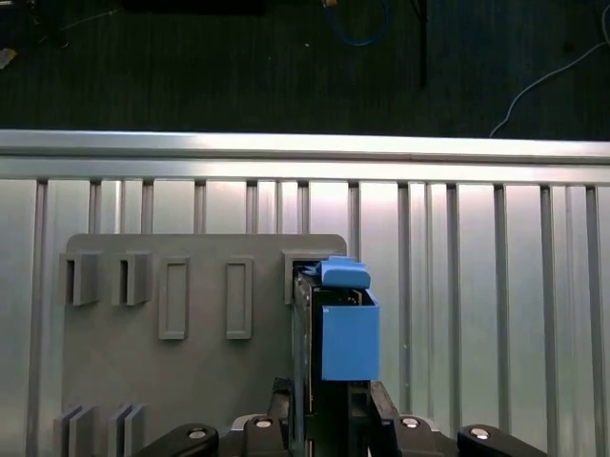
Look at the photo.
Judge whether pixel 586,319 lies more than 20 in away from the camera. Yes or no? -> No.
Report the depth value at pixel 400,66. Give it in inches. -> Roughly 45.7 in.
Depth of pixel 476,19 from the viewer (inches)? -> Roughly 46.7 in.
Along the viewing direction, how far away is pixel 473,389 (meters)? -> Roughly 0.295 m.
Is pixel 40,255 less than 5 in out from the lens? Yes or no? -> No.
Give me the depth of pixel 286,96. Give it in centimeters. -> Roughly 113.5 cm.
